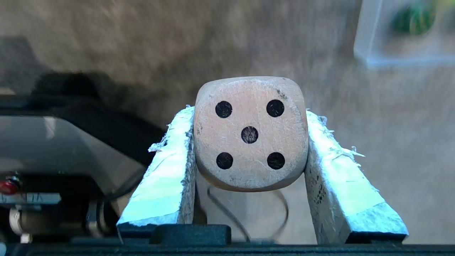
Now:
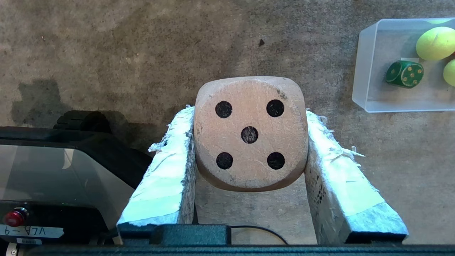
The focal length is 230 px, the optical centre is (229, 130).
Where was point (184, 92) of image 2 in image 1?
[172, 46]
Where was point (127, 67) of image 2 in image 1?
[104, 18]
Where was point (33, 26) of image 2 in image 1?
out of view
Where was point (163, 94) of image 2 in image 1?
[149, 49]
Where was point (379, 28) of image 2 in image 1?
out of view
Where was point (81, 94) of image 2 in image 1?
[58, 53]
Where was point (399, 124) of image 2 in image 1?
[400, 76]
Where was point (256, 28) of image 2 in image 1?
out of view
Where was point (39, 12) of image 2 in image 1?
out of view
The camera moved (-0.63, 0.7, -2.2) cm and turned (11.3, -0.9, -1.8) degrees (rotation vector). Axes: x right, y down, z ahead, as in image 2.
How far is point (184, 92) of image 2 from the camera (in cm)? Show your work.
Match in image 1: (172, 46)
Lens distortion: small
Corrected for the turn = (172, 46) rotated by (-11.3, 0.9, 1.8) degrees = (180, 93)
Parallax in x = 180 − 184 = -4 px, too small to triangulate
Estimated depth ≈ 55.7 cm
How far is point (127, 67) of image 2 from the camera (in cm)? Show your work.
Match in image 1: (104, 18)
Lens distortion: small
Corrected for the turn = (104, 18) rotated by (-11.3, 0.9, 1.8) degrees = (120, 67)
Parallax in x = 120 − 127 = -7 px, too small to triangulate
Estimated depth ≈ 54.4 cm
